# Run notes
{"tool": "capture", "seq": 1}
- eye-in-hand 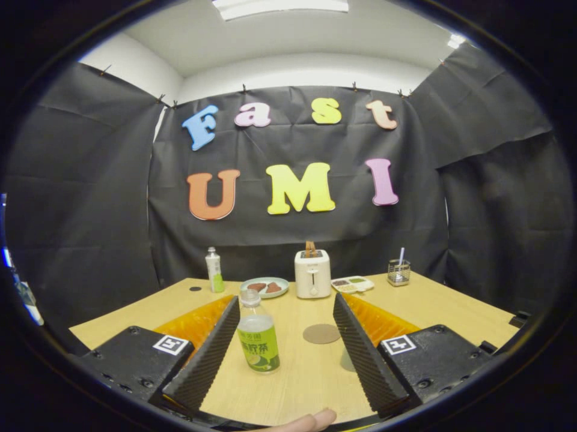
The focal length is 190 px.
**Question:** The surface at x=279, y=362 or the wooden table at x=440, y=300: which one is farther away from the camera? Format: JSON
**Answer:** {"answer": "wooden table at x=440, y=300"}

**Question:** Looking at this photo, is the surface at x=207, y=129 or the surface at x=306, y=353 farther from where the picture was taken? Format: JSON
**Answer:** {"answer": "surface at x=207, y=129"}

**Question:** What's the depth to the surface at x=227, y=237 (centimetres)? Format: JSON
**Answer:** {"answer_cm": 94.3}

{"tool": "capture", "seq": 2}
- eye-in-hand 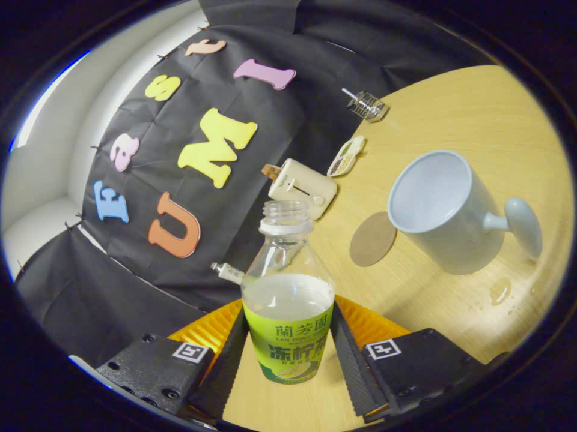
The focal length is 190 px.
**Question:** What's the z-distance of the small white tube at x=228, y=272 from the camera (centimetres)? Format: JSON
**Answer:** {"answer_cm": 57.9}

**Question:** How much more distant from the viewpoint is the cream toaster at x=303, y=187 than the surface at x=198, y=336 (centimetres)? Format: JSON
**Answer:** {"answer_cm": 38.2}

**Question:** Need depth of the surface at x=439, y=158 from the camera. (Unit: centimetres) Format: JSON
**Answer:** {"answer_cm": 9.7}

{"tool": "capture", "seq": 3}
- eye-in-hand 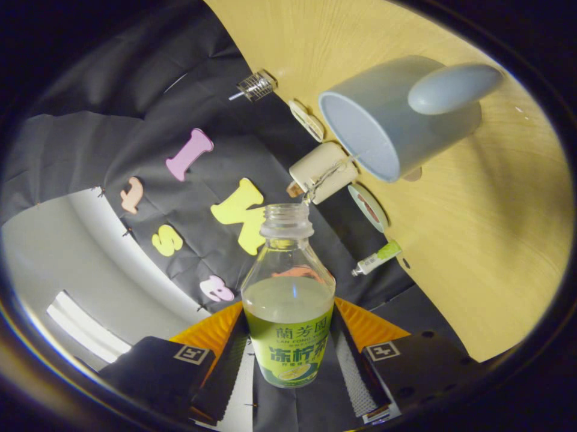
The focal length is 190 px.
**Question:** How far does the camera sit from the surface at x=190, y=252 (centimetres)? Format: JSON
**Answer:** {"answer_cm": 90.7}

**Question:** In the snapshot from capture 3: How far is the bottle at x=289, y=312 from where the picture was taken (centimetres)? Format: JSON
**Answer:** {"answer_cm": 9.6}

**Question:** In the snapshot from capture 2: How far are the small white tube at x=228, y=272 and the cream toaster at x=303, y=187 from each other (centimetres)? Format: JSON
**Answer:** {"answer_cm": 38.7}

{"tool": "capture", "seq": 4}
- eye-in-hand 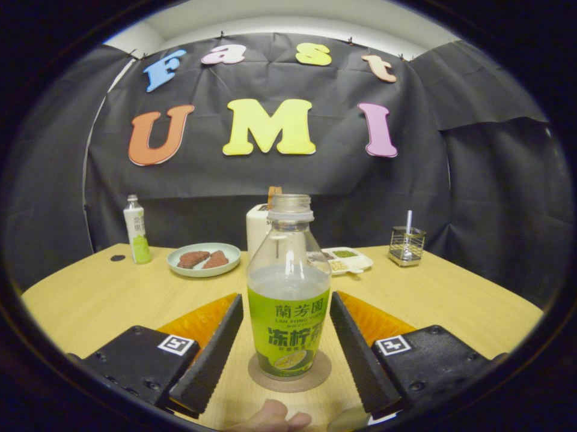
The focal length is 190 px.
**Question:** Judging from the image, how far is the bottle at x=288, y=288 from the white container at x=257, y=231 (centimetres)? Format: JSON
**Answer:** {"answer_cm": 22.9}

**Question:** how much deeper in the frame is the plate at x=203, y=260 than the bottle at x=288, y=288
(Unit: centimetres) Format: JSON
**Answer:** {"answer_cm": 35.6}

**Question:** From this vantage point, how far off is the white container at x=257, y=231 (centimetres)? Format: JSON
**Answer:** {"answer_cm": 33.4}

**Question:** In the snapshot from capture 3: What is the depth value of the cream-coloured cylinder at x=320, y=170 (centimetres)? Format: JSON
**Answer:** {"answer_cm": 45.2}

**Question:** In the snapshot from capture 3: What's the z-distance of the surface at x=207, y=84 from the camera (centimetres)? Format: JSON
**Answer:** {"answer_cm": 63.1}

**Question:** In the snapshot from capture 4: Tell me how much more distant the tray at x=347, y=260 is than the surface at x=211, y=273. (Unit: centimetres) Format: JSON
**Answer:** {"answer_cm": 7.6}

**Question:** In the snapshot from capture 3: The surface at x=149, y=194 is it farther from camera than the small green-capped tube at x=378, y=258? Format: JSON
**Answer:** {"answer": true}

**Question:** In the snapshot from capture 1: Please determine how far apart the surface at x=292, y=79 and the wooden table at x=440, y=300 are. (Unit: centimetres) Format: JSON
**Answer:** {"answer_cm": 167.8}

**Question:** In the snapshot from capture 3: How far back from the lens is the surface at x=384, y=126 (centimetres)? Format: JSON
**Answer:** {"answer_cm": 6.5}

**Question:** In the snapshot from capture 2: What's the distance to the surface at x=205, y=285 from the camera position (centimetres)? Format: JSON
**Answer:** {"answer_cm": 86.0}

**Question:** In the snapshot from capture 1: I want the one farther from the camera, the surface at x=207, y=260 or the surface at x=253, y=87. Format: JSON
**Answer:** {"answer": "surface at x=253, y=87"}

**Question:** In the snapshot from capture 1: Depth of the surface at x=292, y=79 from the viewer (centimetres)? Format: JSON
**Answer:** {"answer_cm": 108.4}

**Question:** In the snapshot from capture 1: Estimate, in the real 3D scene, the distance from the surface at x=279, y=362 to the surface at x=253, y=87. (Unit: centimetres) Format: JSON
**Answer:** {"answer_cm": 162.3}

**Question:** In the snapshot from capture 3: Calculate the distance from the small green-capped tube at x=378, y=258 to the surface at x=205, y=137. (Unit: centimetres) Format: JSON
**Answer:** {"answer_cm": 91.2}

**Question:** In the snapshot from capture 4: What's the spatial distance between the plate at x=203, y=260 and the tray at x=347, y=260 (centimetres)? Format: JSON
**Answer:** {"answer_cm": 37.4}

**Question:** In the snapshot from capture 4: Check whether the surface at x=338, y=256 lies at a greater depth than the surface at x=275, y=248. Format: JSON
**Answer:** {"answer": true}

